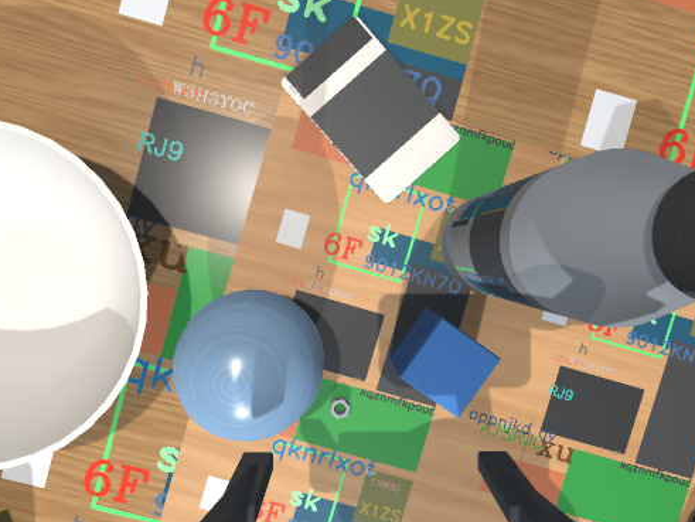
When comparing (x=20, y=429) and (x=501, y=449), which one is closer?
(x=20, y=429)

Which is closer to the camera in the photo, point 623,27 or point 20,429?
point 20,429

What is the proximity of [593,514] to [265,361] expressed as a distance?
8.28 inches

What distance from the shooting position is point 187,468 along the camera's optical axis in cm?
22.3

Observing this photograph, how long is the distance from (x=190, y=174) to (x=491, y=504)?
24.4cm

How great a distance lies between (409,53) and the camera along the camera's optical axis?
0.222m

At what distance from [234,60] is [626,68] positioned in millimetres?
211

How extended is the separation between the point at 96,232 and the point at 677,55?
1.060 feet

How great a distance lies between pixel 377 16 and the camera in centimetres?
22.1

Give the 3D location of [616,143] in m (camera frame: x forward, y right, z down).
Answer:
(0.227, 0.147, -0.064)

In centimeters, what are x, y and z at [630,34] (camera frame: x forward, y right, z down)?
(22.6, 15.3, -12.3)

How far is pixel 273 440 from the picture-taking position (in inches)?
8.81

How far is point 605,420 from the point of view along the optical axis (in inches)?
9.02

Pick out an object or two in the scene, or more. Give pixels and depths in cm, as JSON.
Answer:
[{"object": "bottle", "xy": [589, 239], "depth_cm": 10.6}, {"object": "bowl", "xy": [51, 296], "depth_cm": 21.6}, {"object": "cube", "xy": [443, 362], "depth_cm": 19.1}, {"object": "card", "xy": [370, 109], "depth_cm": 22.0}, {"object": "ball", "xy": [248, 365], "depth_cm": 15.7}, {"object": "nut", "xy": [343, 412], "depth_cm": 22.2}]

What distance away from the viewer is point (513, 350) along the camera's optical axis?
227mm

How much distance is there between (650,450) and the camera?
23.0 cm

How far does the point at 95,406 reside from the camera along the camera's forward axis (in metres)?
0.187
